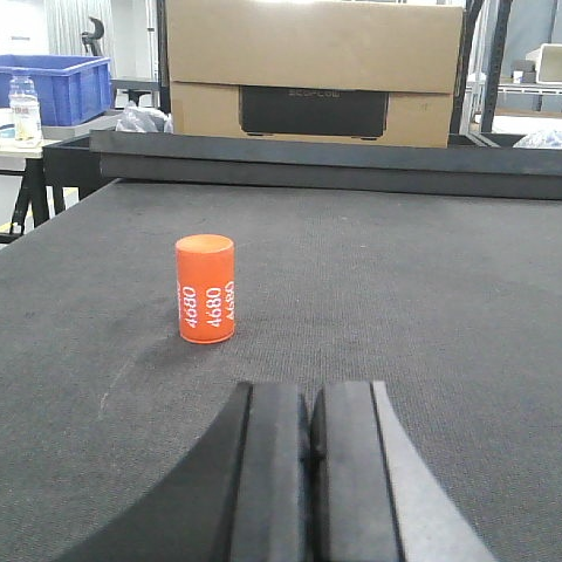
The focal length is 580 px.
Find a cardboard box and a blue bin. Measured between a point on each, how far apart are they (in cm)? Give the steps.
Cardboard box: pixel (312, 70), depth ≈ 92.1 cm
Blue bin: pixel (64, 91), depth ≈ 151.4 cm
Difference in the image plane ≈ 64.2 cm
Depth difference = 151.4 - 92.1 = 59.3 cm
Straight-line distance = √(difference in the image plane² + depth difference²) = √(64.2² + 59.3²) = 87.4 cm
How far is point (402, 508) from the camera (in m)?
0.076
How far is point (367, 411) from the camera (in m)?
0.097
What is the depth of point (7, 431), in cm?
35.4
